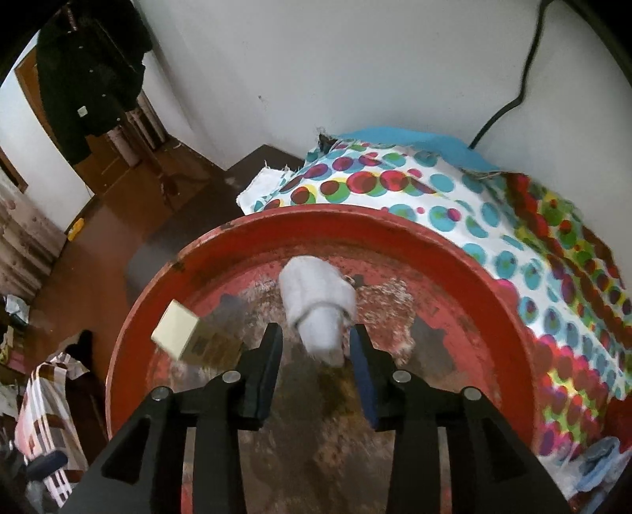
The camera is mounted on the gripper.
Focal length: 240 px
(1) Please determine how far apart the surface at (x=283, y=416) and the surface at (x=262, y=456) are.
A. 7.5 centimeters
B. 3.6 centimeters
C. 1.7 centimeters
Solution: B
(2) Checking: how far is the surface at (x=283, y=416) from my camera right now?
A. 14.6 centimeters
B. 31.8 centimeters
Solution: A
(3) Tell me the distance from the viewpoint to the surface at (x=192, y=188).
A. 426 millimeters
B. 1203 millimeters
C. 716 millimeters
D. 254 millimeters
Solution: B
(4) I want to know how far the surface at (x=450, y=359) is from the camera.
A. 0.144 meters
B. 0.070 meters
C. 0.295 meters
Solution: A
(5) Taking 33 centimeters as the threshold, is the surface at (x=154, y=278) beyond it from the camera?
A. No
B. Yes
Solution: A
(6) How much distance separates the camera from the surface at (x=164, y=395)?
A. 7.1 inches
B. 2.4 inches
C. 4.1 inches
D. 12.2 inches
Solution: B
